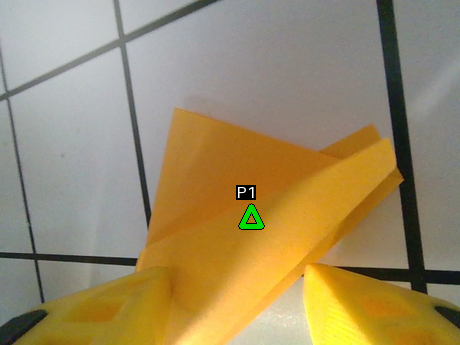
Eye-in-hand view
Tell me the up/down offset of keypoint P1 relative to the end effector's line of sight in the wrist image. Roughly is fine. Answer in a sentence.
To bring the jaws onto keypoint P1 vertically in the wrist view, the gripper should travel 2 centimetres up.
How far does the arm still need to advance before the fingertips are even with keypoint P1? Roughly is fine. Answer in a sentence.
Looking down the gripper's axis, the fingertips are behind keypoint P1 by 1 centimetre.
